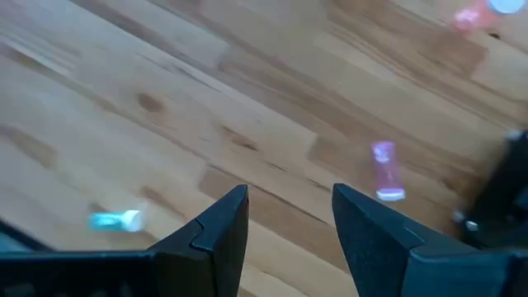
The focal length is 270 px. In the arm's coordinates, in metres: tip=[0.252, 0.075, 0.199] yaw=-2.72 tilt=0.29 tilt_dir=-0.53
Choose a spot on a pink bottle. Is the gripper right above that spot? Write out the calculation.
Pink bottle: at (389, 192)
Where the gripper would land: (309, 142)
Error right in the image ~ 0.095 m
Error up in the image ~ -0.059 m
Image right, in the arm's axes = (cos(yaw), sin(yaw)) = (cos(-2.72), sin(-2.72)) = (-0.912, -0.409)
Image up, in the arm's axes = (-sin(yaw), cos(yaw)) = (0.409, -0.912)
Move = error right * image right + error up * image up = 0.095 * (-0.912, -0.409) + (-0.059) * (0.409, -0.912) = (-0.111, 0.015) m
New position = tip + move = (0.252, 0.075) + (-0.111, 0.015) = (0.141, 0.090) m
Length of the move = sqrt((-0.111)**2 + 0.015**2) = 0.112 m
Lined up (within 0.02 m)? 0.112 >= 0.02, so no
